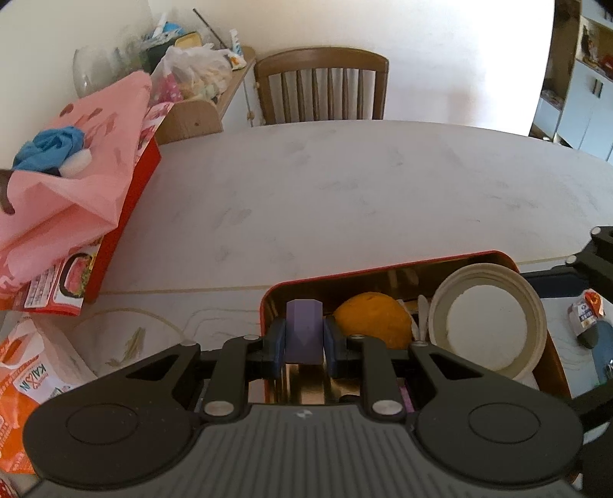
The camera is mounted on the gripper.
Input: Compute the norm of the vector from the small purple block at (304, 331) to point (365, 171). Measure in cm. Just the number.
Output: 26.2
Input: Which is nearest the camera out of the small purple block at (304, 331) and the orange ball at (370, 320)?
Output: small purple block
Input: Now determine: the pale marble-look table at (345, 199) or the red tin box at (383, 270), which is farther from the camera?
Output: pale marble-look table
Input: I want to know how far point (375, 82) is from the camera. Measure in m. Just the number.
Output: 0.829
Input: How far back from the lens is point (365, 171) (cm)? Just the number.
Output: 34.3
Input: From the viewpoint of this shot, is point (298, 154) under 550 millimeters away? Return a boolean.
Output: True
